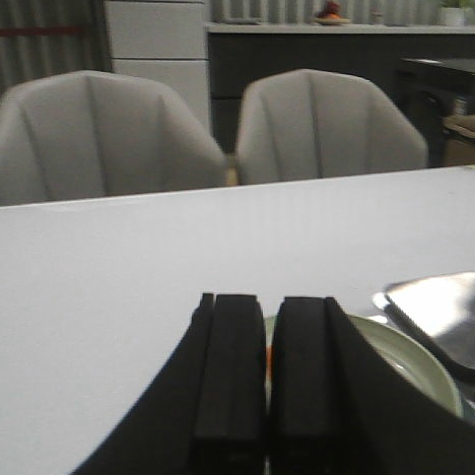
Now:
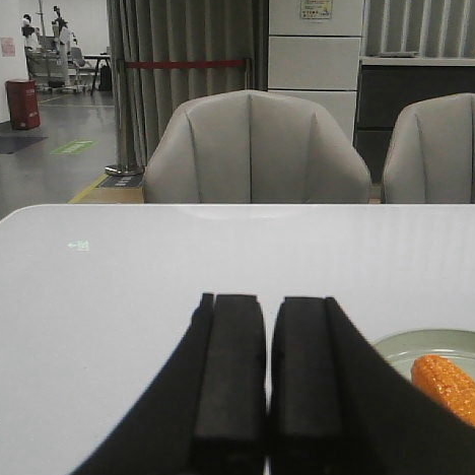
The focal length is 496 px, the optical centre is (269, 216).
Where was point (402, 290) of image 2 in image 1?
[258, 276]
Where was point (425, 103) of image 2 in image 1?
[269, 81]
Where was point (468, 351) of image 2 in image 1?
hidden
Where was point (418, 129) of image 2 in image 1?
[264, 108]
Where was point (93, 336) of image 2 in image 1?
out of view
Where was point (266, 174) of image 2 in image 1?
[117, 161]
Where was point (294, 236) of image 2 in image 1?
[152, 232]
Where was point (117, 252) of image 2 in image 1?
out of view
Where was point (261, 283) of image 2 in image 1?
[120, 289]
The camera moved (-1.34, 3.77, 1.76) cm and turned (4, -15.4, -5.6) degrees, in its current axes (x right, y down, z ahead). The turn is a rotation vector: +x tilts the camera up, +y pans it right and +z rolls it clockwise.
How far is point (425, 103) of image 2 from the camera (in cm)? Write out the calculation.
In image 1: (269, 81)
Lens distortion: small
Corrected for the turn = (269, 81) rotated by (-4, 15.4, 5.6) degrees = (416, 120)
Parallax in y = 120 − 103 = 17 px
Pixels from centre = 120 − 216 = -96 px
Depth = (focal length × move down − pixels from centre × move ahead) / parallax = (496 × 3.77 − (-96) × 1.76) / 17 = (1869.92 − (-168.96)) / 17 = 2038.88 / 17 = 119.9 cm
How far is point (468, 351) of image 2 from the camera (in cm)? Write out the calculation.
In image 1: hidden, so can't triangulate
Depth ≈ 43.7 cm
